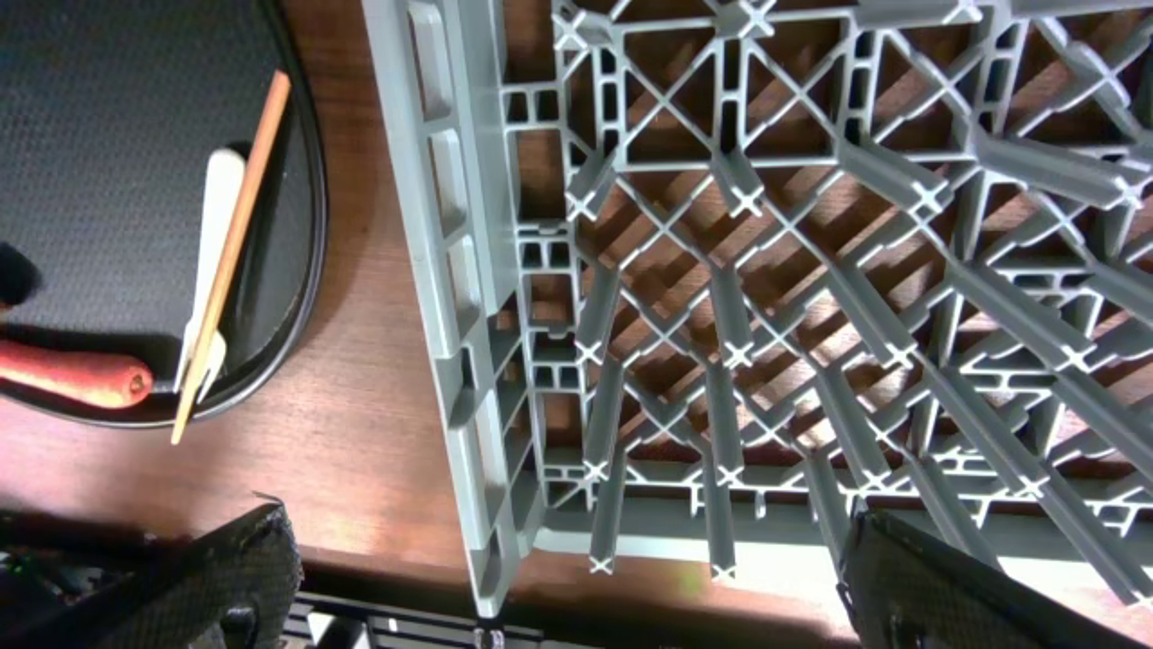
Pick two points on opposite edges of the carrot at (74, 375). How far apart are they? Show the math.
Physical size ≈ 2.8 cm
Edge pixels: (72, 399), (77, 352)
Size in pixels = sqrt((77 - 72)^2 + (399 - 352)^2) = 47 px
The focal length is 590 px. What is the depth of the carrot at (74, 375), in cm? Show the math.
Depth = focal length * physical size / size in pixels = 590 * 2.8 / 47 = 35.1 cm
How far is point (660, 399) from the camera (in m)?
0.322
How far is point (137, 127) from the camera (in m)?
0.302
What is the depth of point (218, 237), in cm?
31.3
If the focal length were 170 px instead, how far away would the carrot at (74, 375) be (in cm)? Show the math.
Depth = focal length * physical size / size in pixels = 170 * 2.8 / 47 = 10.1 cm
